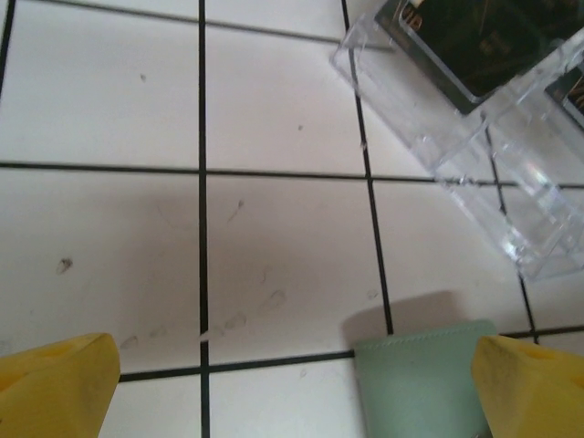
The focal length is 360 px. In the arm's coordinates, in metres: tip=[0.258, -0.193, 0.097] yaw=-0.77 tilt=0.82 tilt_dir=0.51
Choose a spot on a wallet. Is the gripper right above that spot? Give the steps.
Wallet: at (416, 387)
Where the gripper would land: (240, 345)
Offset right in the picture ≈ 0.081 m
Offset up in the picture ≈ -0.019 m
Picture right, in the arm's axes = (cos(yaw), sin(yaw)) = (cos(-0.77), sin(-0.77)) = (0.718, -0.696)
Picture up, in the arm's axes = (-sin(yaw), cos(yaw)) = (0.696, 0.718)
Move = offset right × picture right + offset up × picture up = 0.081 × (0.718, -0.696) + (-0.019) × (0.696, 0.718) = (0.045, -0.070) m
New position = tip + move = (0.258, -0.193) + (0.045, -0.070) = (0.303, -0.263) m
Distance to move = √(0.045² + (-0.070)²) = 0.083 m
Lined up (within 0.02 m)? 0.083 ≥ 0.02, so no
